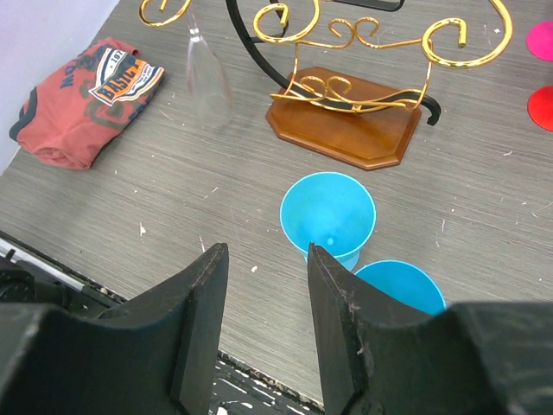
The sideways correction needed to align the end effector with the turquoise plastic cup @ <327, 209> is 6 cm right.
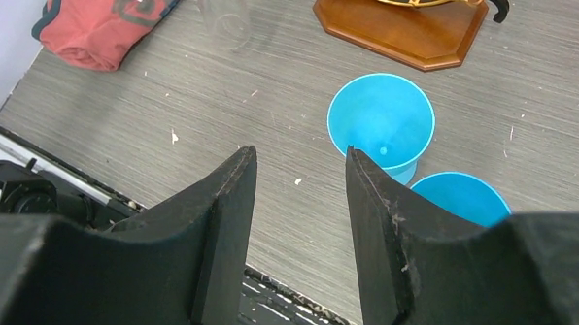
The sideways correction needed to align the end effector with the turquoise plastic cup @ <381, 115> is 8 cm right.
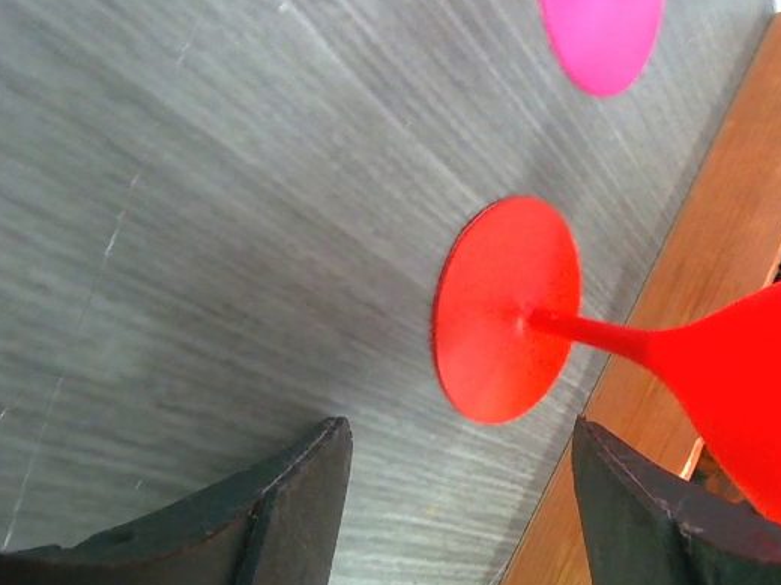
The sideways correction needed to align the end effector with the pink bowl @ <603, 35> is 5 cm right.
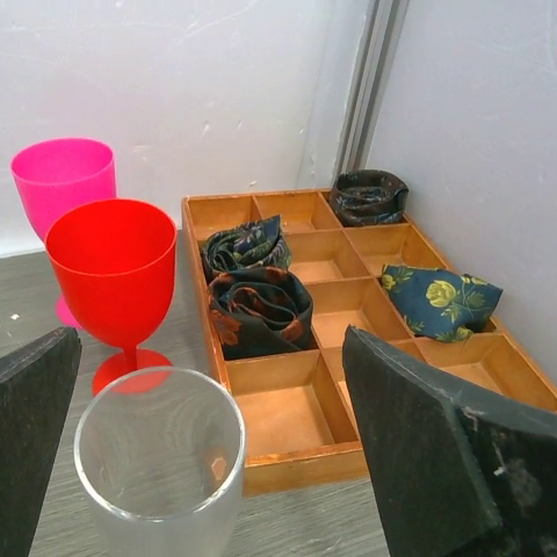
The sideways correction needed to align the end effector with the tray @ <293, 397> is 7 cm right.
